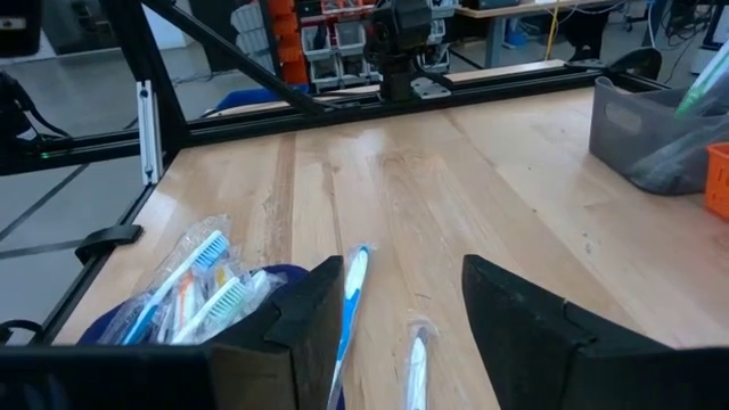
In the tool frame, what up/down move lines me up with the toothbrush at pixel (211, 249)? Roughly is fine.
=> down by 68 millimeters
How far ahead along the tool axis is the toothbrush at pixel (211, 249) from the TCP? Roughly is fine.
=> about 143 millimeters
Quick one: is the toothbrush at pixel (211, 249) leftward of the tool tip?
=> yes
